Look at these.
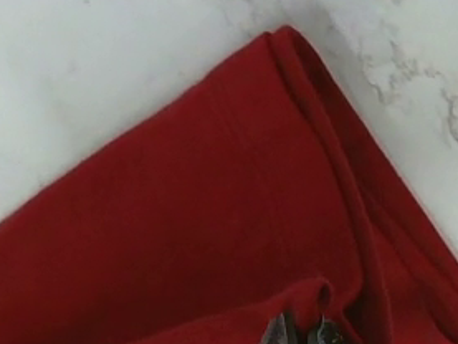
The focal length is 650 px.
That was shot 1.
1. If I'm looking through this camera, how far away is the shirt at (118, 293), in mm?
230 millimeters
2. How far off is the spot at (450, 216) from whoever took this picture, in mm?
200 millimeters
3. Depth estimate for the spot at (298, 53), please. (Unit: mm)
204 millimeters
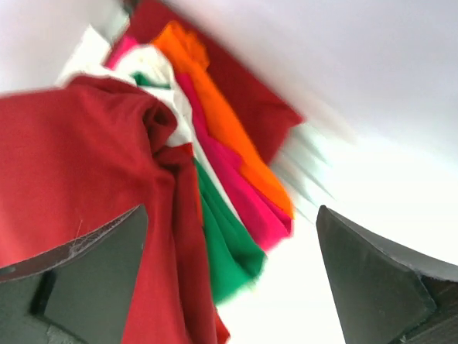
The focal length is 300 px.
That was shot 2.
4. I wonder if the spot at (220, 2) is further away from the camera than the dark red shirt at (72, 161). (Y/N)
Y
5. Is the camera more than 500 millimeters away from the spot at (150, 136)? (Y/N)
N
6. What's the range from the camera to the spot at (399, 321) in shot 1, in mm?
201 millimeters
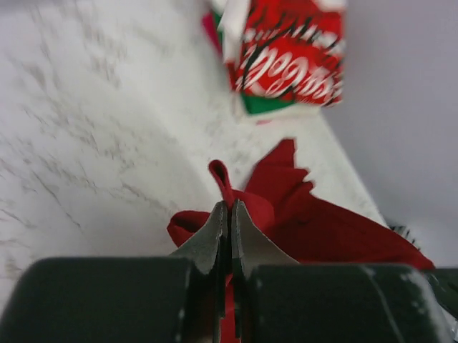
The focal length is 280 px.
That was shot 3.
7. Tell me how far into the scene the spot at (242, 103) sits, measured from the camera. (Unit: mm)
490 millimeters
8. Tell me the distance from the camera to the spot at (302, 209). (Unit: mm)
498 millimeters
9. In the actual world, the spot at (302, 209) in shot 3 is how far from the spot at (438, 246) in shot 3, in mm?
451 millimeters
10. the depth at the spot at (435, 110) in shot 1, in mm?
198 millimeters
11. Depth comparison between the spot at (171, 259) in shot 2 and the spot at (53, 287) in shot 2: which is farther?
the spot at (171, 259) in shot 2
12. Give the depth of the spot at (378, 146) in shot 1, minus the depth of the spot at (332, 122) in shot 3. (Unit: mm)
-450 millimeters
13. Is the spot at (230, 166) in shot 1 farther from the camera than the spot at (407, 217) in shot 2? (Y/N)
N
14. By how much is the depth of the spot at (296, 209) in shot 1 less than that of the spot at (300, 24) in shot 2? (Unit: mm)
77 millimeters
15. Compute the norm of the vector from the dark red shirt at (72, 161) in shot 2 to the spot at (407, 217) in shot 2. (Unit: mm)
297 millimeters
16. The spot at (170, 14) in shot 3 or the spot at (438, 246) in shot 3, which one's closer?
the spot at (170, 14) in shot 3
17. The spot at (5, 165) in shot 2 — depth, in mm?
216 millimeters
